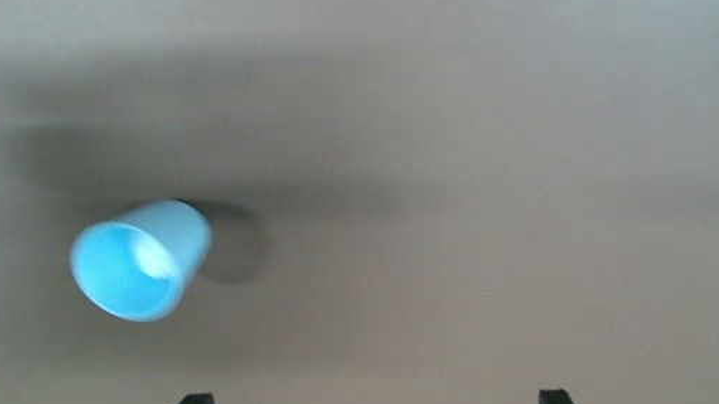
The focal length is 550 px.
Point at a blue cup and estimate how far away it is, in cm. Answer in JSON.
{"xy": [134, 261], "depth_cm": 43.9}
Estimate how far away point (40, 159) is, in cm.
45.5
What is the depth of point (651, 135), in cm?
42.0
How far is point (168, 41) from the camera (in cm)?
41.7
